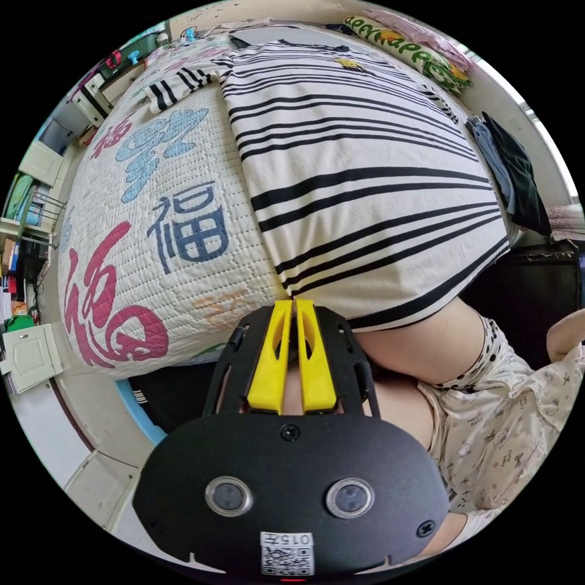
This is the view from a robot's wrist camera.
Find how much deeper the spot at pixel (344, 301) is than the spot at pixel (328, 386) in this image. 4.7 inches, approximately.
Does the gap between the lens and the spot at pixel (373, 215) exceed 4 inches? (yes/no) yes
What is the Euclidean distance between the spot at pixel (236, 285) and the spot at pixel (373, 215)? Best guess: 6.4 inches.
